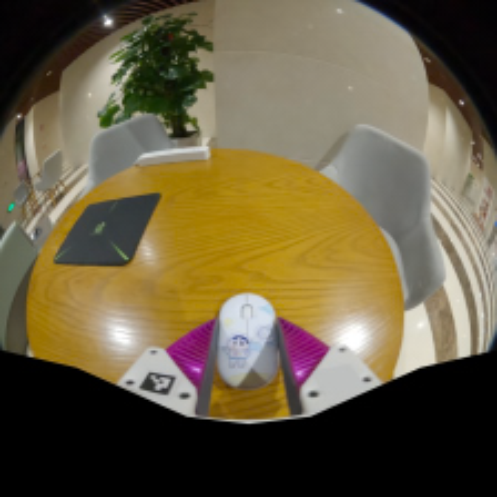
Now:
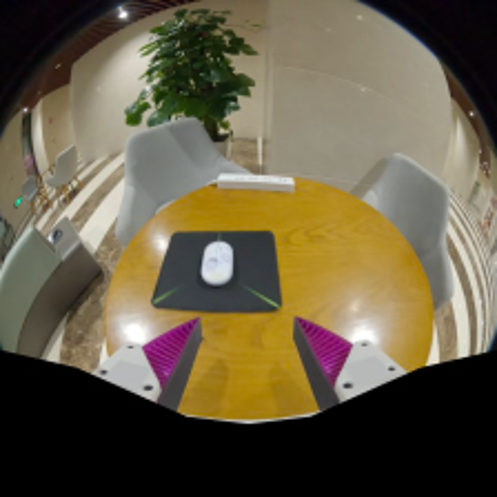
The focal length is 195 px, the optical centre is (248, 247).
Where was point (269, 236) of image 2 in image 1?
[156, 197]
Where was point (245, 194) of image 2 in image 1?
[158, 167]
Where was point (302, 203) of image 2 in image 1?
[212, 166]
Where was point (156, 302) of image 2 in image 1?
[56, 259]
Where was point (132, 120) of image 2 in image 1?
[104, 123]
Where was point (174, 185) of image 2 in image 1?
hidden
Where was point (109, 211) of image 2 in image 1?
hidden
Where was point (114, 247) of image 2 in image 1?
hidden
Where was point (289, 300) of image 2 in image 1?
[142, 255]
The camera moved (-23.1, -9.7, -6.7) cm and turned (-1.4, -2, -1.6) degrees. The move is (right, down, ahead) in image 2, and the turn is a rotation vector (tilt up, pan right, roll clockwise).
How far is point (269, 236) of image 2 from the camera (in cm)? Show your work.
Same point in image 1: (156, 197)
Lens distortion: too large to triangulate
Depth by eye ~ 44.9 cm
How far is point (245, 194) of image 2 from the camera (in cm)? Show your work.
Same point in image 1: (158, 167)
Lens distortion: too large to triangulate
Depth by eye ~ 56.5 cm
